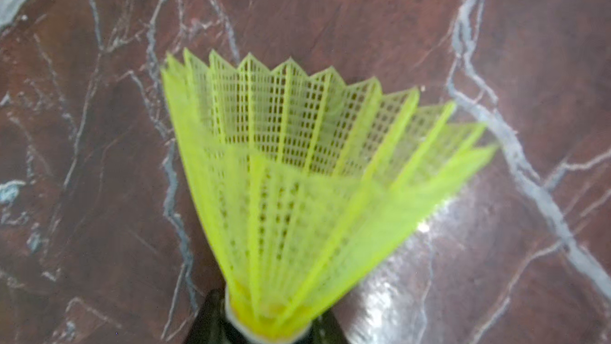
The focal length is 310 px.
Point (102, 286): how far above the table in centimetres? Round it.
0
